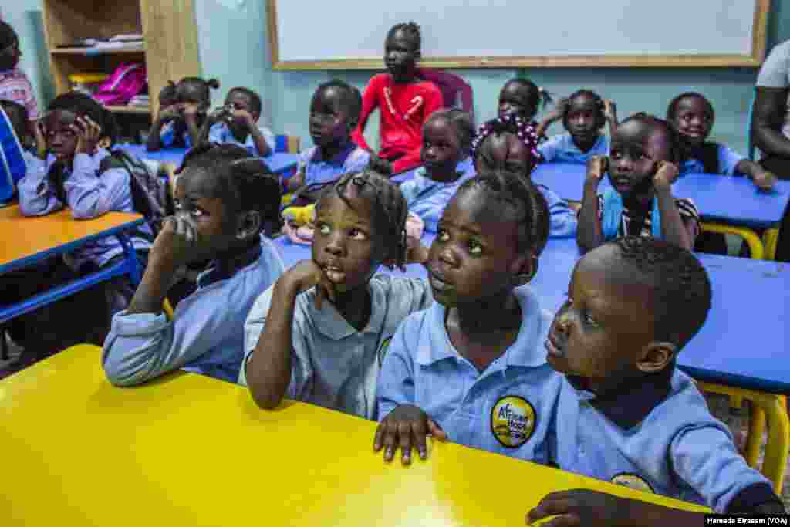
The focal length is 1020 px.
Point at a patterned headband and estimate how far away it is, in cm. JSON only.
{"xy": [508, 127], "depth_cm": 272.9}
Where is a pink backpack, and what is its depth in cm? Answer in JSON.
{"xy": [123, 84], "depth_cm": 482.1}
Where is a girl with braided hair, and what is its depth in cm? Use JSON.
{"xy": [336, 304], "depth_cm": 162.9}
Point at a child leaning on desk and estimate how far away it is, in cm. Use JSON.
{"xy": [475, 333], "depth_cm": 156.1}
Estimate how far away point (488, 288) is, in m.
1.525
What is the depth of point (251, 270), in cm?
177.6
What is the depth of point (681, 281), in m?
1.359
